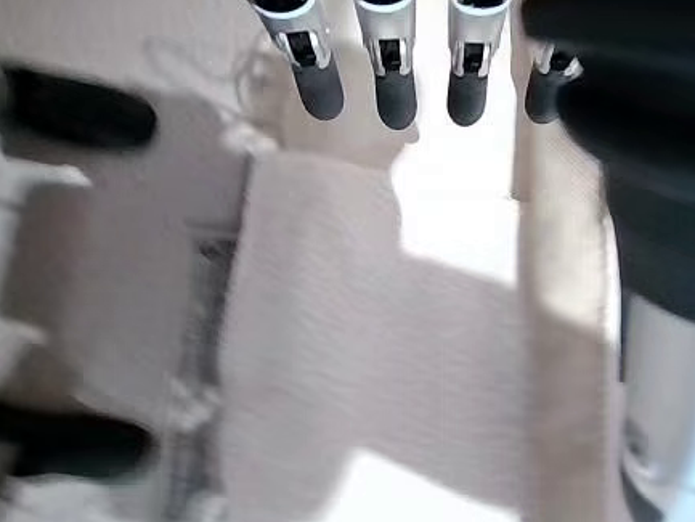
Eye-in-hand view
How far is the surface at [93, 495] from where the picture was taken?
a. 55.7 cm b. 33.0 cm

a

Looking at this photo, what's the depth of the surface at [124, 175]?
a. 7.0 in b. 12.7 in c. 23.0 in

c

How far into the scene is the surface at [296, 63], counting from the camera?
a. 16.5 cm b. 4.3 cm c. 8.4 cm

a

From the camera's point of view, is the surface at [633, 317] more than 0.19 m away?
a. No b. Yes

a

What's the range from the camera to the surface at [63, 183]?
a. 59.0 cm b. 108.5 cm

a

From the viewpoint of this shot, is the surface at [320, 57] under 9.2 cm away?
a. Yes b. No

b

